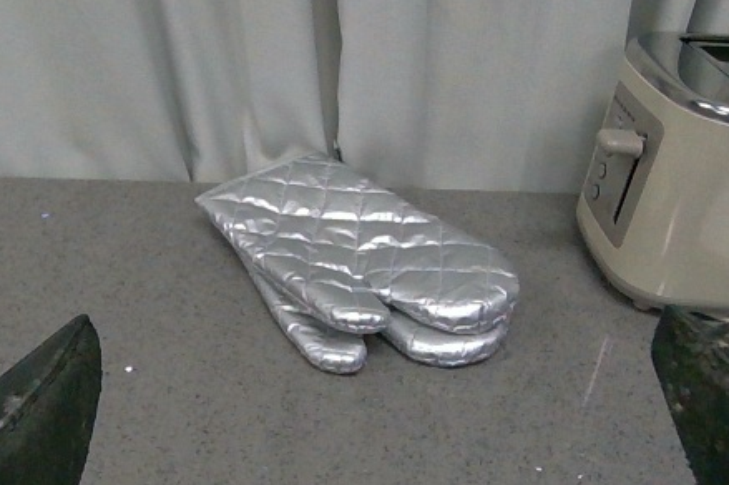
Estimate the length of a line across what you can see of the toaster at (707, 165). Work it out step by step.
Physical span ≈ 22.7 cm
Edges: (707, 37), (707, 313)
Apparent span = 313 - 37 = 276 px
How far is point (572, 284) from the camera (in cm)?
56.7
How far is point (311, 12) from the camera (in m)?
0.589
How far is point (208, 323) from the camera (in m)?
0.515
